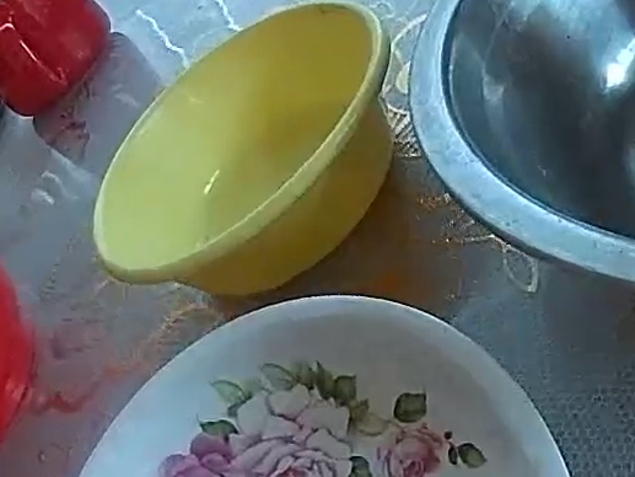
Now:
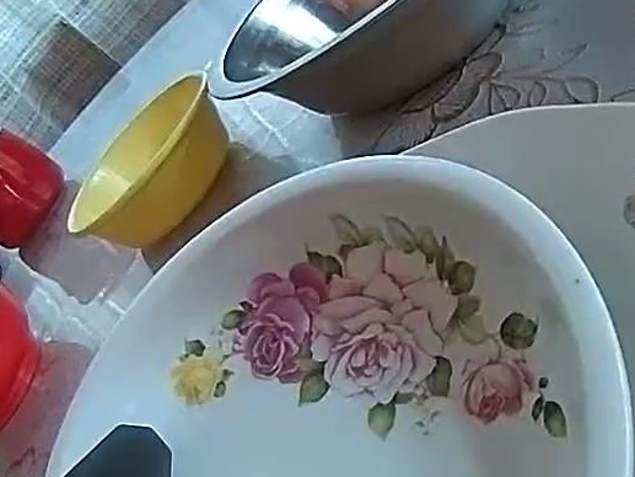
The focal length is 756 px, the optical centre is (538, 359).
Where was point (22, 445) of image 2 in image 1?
out of view
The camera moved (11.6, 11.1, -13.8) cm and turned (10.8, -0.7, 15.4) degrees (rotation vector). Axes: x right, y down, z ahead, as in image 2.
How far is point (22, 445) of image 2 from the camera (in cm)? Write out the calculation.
Match in image 1: out of view, so can't triangulate
Estimated depth: about 34.9 cm
